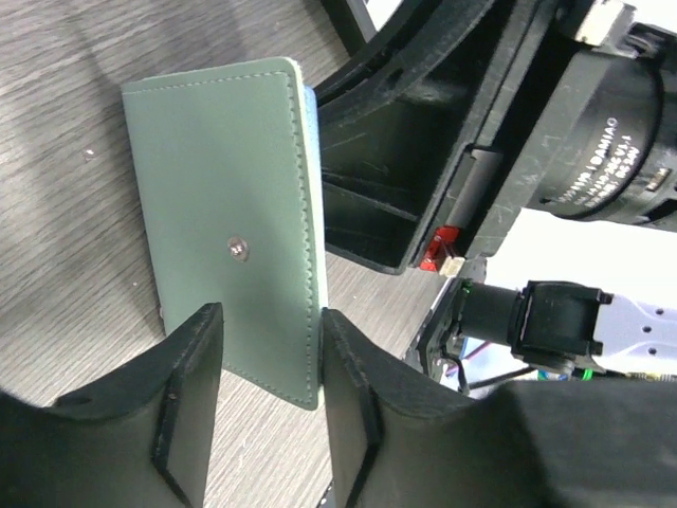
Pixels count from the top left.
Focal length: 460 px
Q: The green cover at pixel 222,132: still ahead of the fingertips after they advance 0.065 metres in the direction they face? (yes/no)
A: No
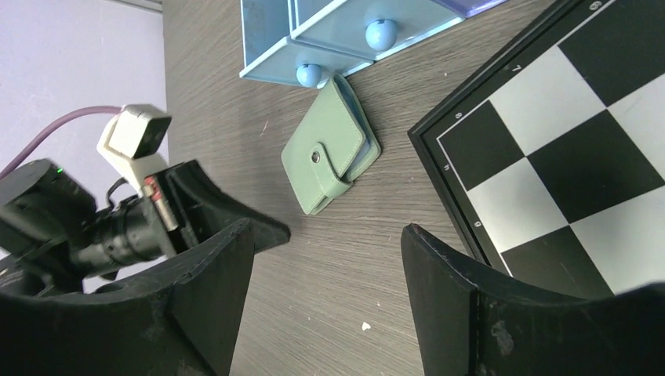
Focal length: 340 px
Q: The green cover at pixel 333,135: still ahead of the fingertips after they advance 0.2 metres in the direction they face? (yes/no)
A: No
